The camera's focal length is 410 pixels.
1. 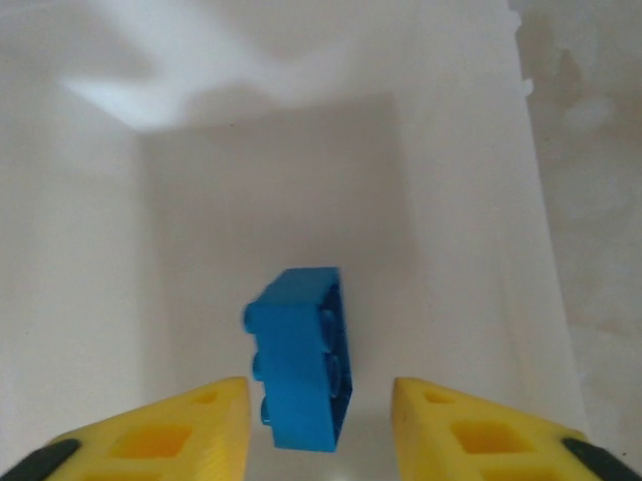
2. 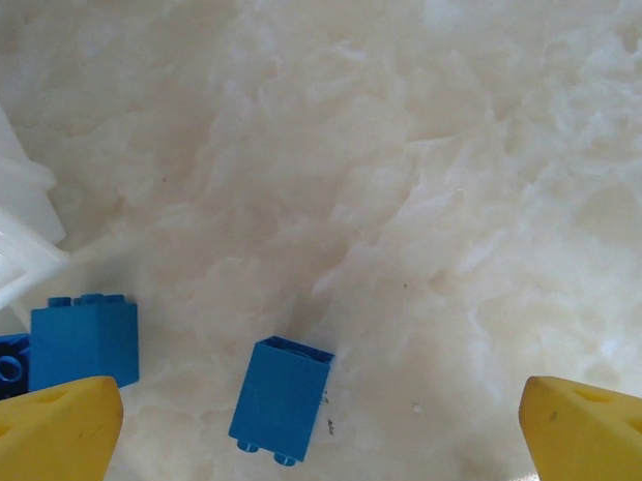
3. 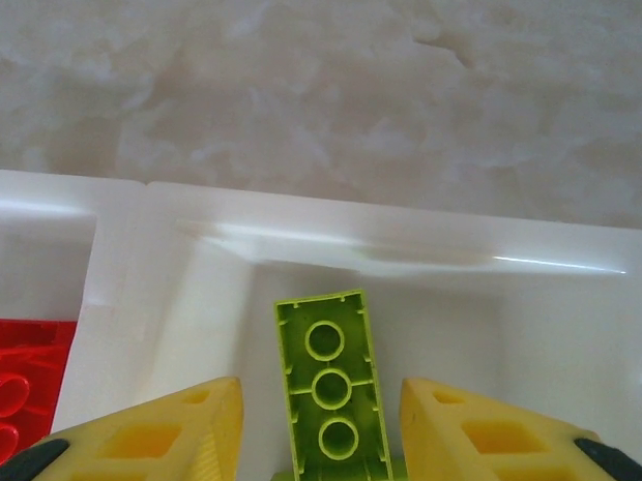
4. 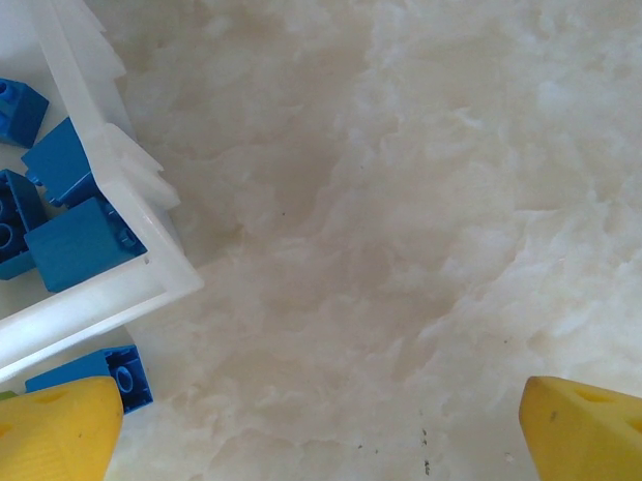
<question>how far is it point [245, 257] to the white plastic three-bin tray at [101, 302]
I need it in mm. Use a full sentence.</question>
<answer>From point [245, 257] to the white plastic three-bin tray at [101, 302] it is 72 mm.</answer>
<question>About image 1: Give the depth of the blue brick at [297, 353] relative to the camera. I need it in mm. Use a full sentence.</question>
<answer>The camera is separated from the blue brick at [297, 353] by 113 mm.</answer>
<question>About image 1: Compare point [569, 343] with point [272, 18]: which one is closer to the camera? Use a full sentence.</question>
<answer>The nearer to the camera, of point [569, 343] and point [272, 18], is point [272, 18].</answer>
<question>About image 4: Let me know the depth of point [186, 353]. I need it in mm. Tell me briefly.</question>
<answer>The camera is separated from point [186, 353] by 213 mm.</answer>
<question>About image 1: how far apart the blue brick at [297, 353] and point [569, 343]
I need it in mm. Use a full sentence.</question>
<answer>The segment joining the blue brick at [297, 353] and point [569, 343] has a length of 106 mm.</answer>
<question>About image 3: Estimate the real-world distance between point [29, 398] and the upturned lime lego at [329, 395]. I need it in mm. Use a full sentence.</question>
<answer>The upturned lime lego at [329, 395] lies at a distance from point [29, 398] of about 103 mm.</answer>
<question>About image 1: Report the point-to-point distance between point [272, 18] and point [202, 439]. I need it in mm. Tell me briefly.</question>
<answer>The straight-line distance between point [272, 18] and point [202, 439] is 94 mm.</answer>
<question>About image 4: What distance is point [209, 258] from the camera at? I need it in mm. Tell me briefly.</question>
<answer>Looking through the camera, point [209, 258] is about 222 mm away.</answer>
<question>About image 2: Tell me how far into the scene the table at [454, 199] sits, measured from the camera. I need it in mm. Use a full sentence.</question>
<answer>The range from the camera to the table at [454, 199] is 194 mm.</answer>
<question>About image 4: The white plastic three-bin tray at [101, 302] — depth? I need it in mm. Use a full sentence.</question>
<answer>In camera coordinates, the white plastic three-bin tray at [101, 302] has a depth of 182 mm.</answer>
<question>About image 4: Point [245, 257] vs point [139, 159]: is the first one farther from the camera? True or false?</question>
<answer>true</answer>
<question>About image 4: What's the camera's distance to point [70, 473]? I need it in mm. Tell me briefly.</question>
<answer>The picture puts point [70, 473] at a depth of 77 mm.</answer>
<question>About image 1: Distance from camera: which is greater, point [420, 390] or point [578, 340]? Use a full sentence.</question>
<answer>Comparing point [578, 340] and point [420, 390], the more distant object is point [578, 340].</answer>
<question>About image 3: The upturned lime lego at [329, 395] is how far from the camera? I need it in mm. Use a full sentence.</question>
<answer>As far as I can tell, the upturned lime lego at [329, 395] is 139 mm from the camera.</answer>
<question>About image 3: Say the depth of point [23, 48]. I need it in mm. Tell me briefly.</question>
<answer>Point [23, 48] sits 210 mm from the camera.</answer>
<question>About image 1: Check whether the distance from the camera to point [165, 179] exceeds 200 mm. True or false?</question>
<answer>false</answer>
